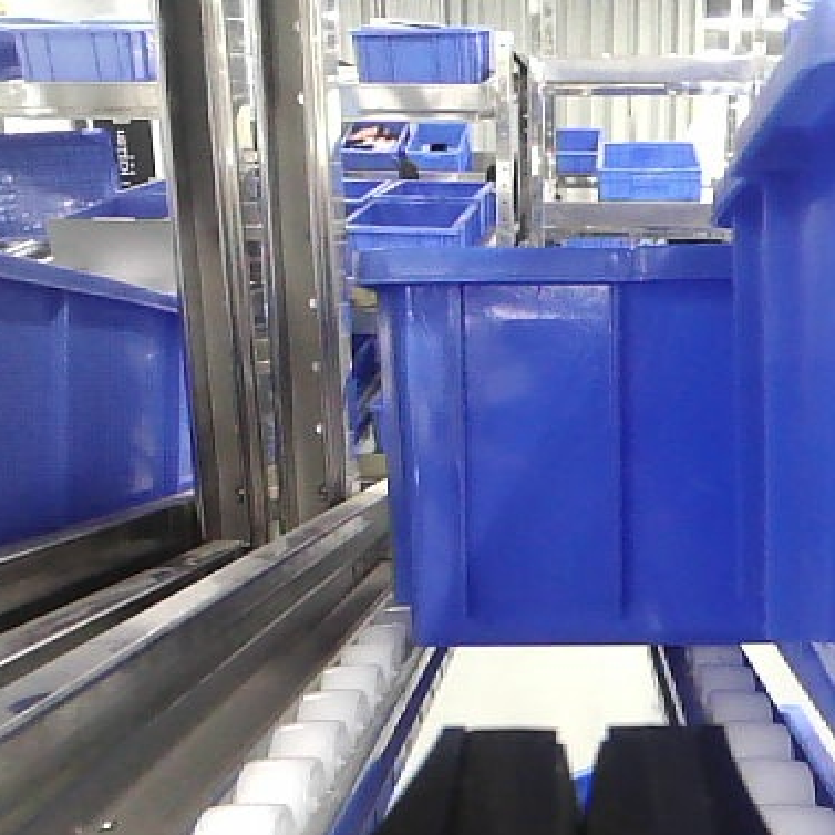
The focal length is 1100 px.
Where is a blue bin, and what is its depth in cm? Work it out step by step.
Location: (570, 410)
Edges: (553, 250), (569, 641)
Apparent size = sqrt((569 - 553)**2 + (641 - 250)**2) = 391 px
Real size ~ 17.3 cm
Distance from the camera = focal length * real size / apparent size = 1100 * 17.3 / 391 = 48.7 cm
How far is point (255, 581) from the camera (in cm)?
55.3
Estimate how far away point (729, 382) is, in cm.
48.3
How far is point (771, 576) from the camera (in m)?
0.39
